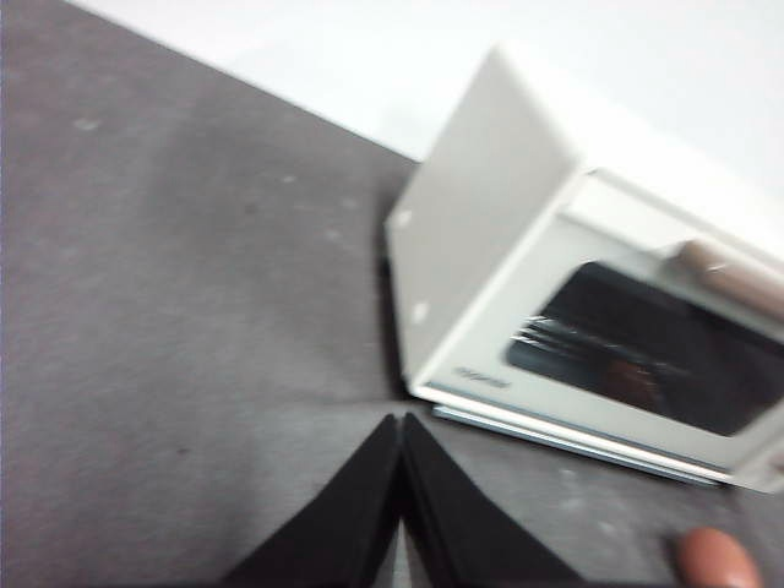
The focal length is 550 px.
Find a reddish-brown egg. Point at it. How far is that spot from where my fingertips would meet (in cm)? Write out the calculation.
Where the fingertips would meet: pixel (405, 428), depth ≈ 12.3 cm
Reddish-brown egg: pixel (712, 557), depth ≈ 38.6 cm
Forward = object depth - fingertip depth = 38.6 - 12.3 = 26.3 cm
Right of the fingertips ≈ 21.4 cm
Down from the fingertips ≈ 15.3 cm
Total distance = sqrt(forward^2 + right^2 + down^2) = sqrt(26.3^2 + 21.4^2 + 15.3^2) = 37.2 cm
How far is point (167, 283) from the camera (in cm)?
36.9
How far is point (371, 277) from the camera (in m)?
0.50
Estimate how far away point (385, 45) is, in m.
0.67
